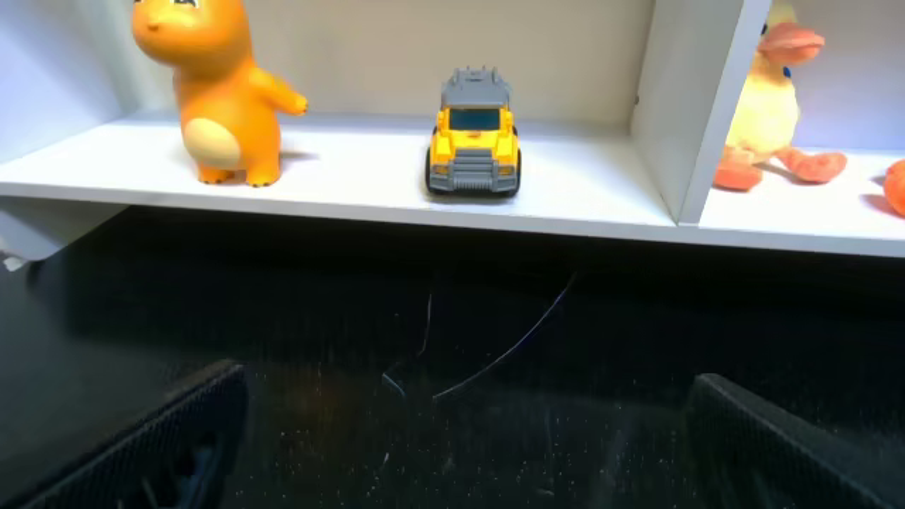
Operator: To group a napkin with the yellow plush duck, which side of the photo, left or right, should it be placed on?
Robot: right
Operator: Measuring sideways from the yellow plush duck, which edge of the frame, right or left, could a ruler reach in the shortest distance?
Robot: right
